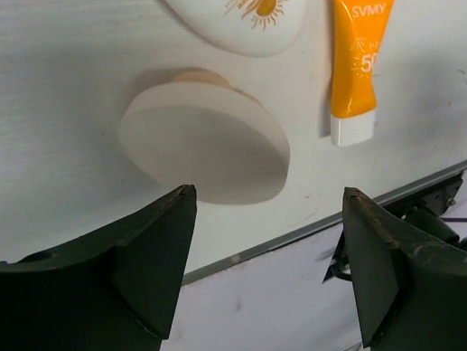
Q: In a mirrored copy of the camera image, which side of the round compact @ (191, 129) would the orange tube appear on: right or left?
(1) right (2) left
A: (2) left
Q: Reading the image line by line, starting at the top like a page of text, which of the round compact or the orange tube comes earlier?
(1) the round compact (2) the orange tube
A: (2) the orange tube
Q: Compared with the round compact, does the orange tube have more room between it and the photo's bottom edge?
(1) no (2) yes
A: (2) yes
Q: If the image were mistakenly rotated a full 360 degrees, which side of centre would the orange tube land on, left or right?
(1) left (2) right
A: (2) right
